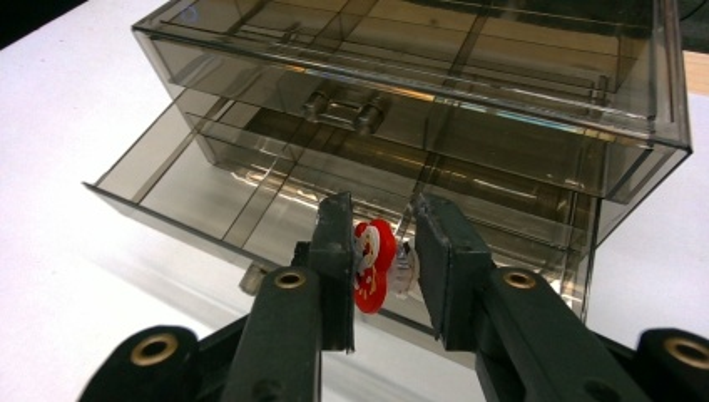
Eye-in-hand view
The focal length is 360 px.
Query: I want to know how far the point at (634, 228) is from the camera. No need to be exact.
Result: The range from the camera to the point at (634, 228) is 0.21 m.
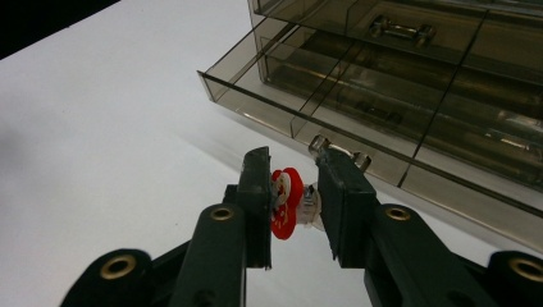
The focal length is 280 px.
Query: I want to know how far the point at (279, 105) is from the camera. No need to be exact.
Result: The range from the camera to the point at (279, 105) is 0.17 m.
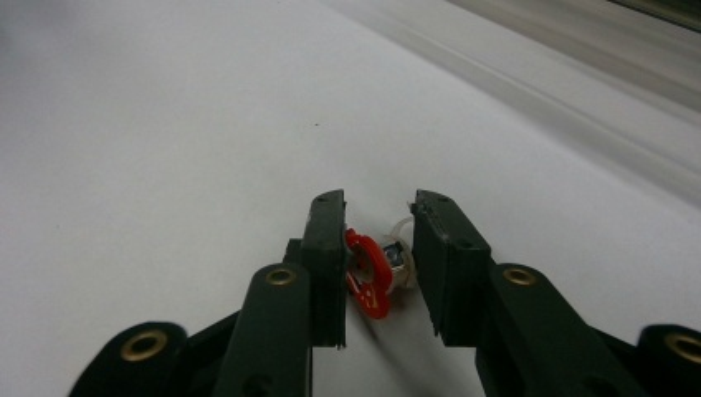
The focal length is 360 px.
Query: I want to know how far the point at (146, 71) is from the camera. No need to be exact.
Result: The range from the camera to the point at (146, 71) is 0.17 m.
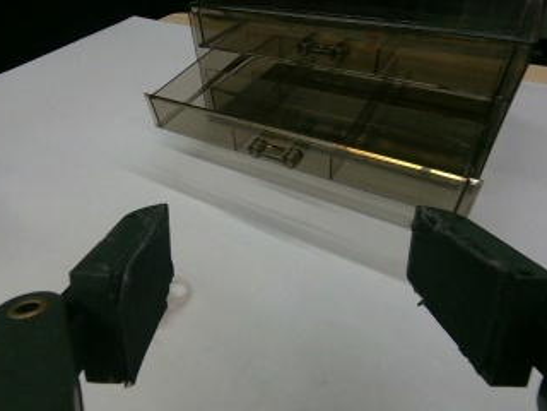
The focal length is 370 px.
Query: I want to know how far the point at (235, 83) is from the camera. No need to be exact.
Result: The range from the camera to the point at (235, 83) is 0.31 m.
